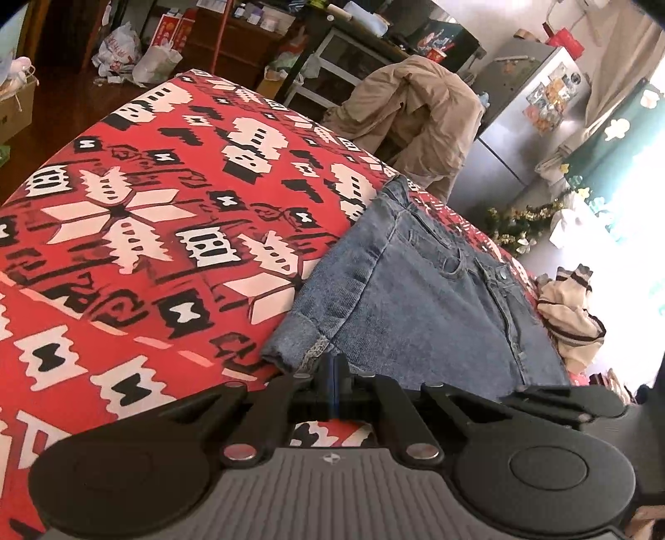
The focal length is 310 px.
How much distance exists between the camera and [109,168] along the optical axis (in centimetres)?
16.5

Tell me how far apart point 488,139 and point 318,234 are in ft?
5.24

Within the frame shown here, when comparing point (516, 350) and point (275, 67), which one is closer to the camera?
point (516, 350)

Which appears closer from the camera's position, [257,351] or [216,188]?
[257,351]

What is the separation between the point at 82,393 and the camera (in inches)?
3.65

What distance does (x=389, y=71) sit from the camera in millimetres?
859

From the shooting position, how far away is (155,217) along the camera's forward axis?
16.8cm

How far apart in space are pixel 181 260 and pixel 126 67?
71.25 inches

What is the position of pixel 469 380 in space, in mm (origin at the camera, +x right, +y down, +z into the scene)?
(119, 79, 244)

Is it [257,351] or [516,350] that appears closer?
[257,351]

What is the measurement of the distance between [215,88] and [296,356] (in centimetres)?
37.9

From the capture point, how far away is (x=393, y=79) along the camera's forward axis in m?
0.87

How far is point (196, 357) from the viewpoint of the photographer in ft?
0.45

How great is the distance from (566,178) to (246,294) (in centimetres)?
167.4

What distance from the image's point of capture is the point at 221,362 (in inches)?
5.67

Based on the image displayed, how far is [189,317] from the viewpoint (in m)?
0.15

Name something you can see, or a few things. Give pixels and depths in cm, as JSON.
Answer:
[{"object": "grey fridge", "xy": [528, 124], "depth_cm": 126.3}, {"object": "cream striped garment", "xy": [570, 315], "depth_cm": 46.9}, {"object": "beige jacket", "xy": [415, 111], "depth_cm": 96.7}]

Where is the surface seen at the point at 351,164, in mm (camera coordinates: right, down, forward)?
(25, -171, 398)
